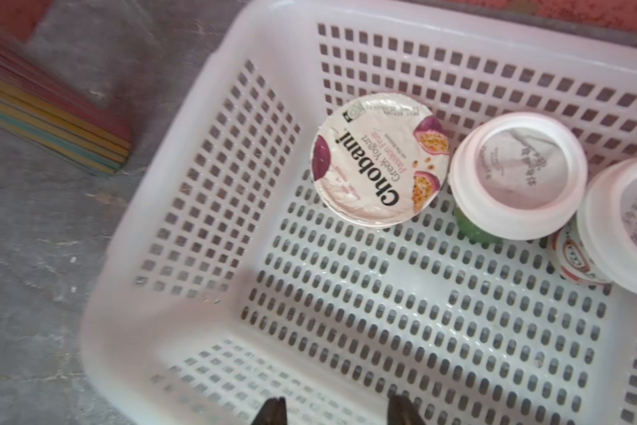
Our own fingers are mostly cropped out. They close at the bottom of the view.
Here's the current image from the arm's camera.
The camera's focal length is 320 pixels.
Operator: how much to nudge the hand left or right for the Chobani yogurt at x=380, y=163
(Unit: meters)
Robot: 0.03 to the right
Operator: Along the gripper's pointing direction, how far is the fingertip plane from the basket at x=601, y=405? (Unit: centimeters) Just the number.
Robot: 8
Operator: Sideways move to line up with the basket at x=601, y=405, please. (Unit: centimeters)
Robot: 18 to the right
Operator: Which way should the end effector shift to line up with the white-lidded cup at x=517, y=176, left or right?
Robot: right
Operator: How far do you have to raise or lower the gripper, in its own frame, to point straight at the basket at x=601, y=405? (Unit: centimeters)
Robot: 10 down
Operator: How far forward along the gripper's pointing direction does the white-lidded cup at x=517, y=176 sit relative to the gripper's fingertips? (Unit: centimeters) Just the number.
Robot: 12
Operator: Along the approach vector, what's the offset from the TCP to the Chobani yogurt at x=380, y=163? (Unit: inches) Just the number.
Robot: 6
